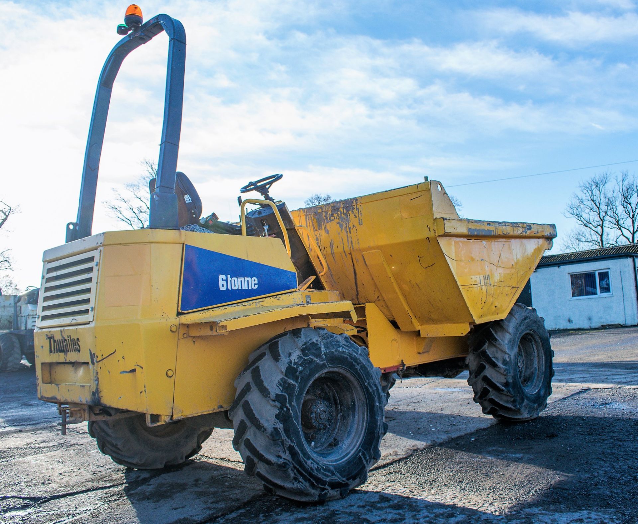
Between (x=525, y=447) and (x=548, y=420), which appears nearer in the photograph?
(x=525, y=447)

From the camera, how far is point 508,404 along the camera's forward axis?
5801 mm

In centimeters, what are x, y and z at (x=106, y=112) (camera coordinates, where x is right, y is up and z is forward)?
(-171, 120, 446)

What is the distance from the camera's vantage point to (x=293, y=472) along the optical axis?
340 centimetres

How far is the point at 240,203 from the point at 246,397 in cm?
188

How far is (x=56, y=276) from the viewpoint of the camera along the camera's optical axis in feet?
13.0

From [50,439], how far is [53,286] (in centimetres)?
281

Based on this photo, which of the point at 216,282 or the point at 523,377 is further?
the point at 523,377

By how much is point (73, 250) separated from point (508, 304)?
4458 millimetres

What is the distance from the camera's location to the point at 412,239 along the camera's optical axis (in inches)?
194

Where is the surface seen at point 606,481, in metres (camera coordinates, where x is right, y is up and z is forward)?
(1.99, -1.52, 3.85)

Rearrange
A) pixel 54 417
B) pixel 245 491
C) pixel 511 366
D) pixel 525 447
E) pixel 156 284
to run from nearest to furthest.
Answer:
1. pixel 156 284
2. pixel 245 491
3. pixel 525 447
4. pixel 511 366
5. pixel 54 417

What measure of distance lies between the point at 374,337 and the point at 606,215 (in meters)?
50.2

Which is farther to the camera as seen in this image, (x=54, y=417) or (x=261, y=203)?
(x=54, y=417)

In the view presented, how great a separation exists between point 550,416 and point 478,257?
2.18m

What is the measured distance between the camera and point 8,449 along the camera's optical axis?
558 cm

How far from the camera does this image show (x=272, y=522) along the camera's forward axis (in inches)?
129

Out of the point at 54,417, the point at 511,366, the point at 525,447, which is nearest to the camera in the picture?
the point at 525,447

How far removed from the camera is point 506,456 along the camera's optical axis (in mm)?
4641

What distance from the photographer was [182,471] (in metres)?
4.58

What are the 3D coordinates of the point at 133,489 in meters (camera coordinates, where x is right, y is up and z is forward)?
(-1.38, -1.69, 4.14)

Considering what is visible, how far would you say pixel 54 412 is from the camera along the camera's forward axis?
7.91 metres

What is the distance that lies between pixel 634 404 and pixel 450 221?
351 cm
